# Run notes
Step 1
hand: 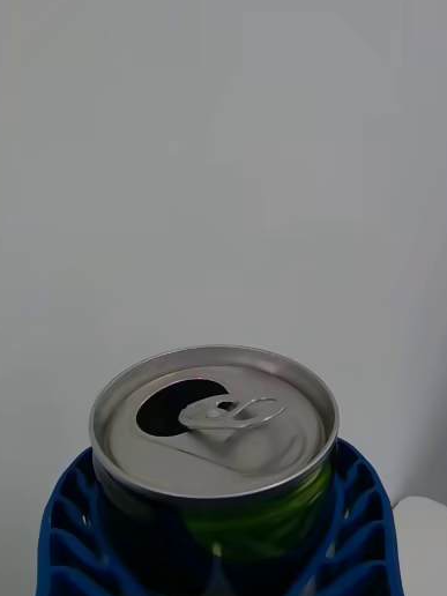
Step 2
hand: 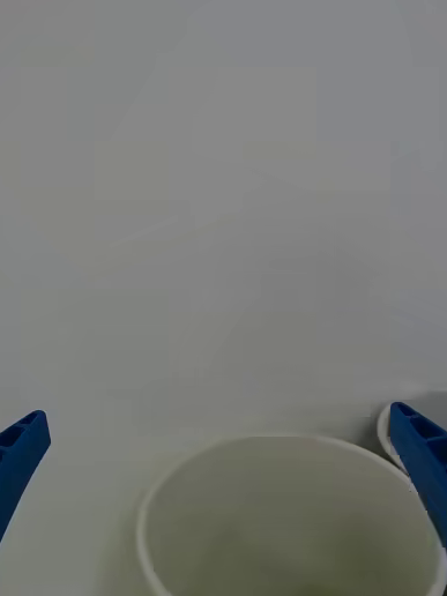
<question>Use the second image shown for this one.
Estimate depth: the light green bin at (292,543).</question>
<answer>39.5 cm</answer>
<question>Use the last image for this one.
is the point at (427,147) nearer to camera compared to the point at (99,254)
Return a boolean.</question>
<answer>False</answer>
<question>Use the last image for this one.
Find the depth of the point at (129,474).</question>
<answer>38.5 cm</answer>
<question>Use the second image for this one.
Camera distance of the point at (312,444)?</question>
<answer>40.1 cm</answer>
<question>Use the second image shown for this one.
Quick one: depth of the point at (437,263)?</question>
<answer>45.6 cm</answer>
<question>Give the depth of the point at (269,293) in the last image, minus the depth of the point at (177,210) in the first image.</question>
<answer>13.7 cm</answer>
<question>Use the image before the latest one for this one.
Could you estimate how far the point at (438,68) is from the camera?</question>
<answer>42.2 cm</answer>
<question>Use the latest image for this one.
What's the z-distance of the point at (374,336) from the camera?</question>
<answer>44.9 cm</answer>
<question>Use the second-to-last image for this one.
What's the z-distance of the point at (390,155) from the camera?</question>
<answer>39.7 cm</answer>
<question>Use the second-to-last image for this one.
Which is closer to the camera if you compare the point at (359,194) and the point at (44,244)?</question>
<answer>The point at (44,244)</answer>
